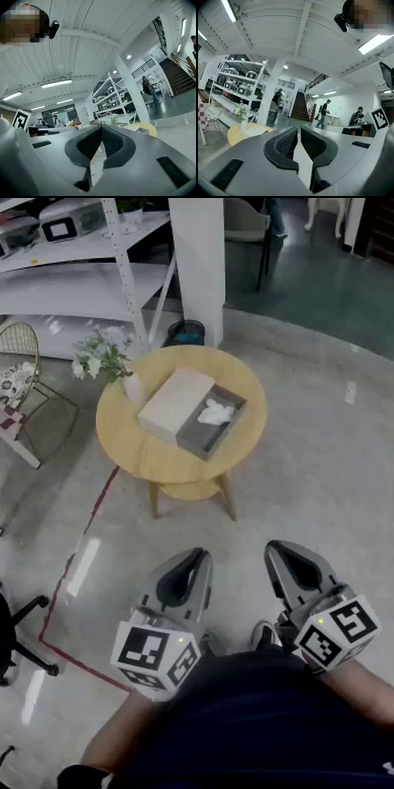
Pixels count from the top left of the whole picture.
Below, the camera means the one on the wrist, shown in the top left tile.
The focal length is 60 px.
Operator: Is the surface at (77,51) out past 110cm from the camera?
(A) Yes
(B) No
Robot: (A) Yes
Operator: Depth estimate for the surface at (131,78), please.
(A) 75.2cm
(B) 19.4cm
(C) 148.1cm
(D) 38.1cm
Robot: (C) 148.1cm
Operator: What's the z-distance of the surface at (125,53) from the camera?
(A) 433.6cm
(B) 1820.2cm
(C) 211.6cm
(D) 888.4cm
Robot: (A) 433.6cm
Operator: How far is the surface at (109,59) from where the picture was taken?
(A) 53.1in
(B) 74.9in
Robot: (B) 74.9in
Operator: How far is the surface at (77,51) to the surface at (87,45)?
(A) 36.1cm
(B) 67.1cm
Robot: (A) 36.1cm
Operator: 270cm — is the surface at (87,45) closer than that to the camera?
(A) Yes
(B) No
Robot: (A) Yes
